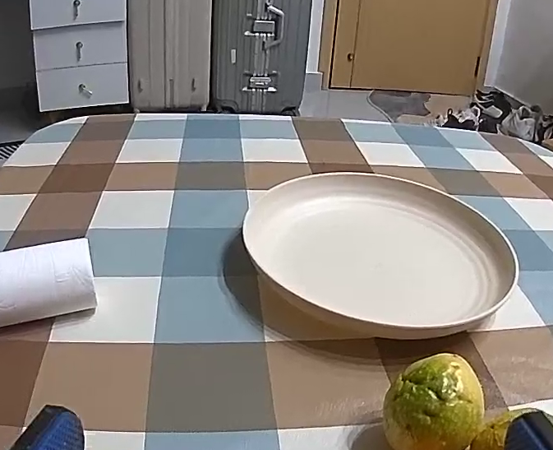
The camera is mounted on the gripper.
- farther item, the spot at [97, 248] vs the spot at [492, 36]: The spot at [492, 36]
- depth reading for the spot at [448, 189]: 55.3 centimeters
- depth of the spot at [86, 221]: 43.6 centimeters
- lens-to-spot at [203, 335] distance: 32.6 centimeters
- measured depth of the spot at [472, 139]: 70.9 centimeters
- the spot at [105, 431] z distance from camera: 25.2 centimeters
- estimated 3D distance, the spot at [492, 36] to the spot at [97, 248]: 293.1 centimeters
